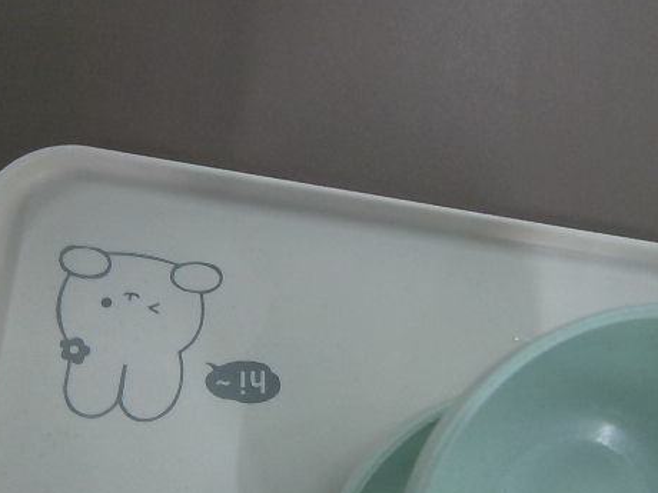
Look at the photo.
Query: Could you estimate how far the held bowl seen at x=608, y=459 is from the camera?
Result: approximately 20.3 centimetres
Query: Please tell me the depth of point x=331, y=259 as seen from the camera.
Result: approximately 26.6 centimetres
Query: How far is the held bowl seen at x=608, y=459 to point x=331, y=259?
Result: approximately 12.2 centimetres
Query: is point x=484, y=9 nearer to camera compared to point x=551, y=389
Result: no
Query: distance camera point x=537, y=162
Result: approximately 28.4 centimetres
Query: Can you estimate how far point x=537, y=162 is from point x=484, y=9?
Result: approximately 7.0 centimetres
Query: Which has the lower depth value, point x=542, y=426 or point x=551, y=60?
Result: point x=542, y=426
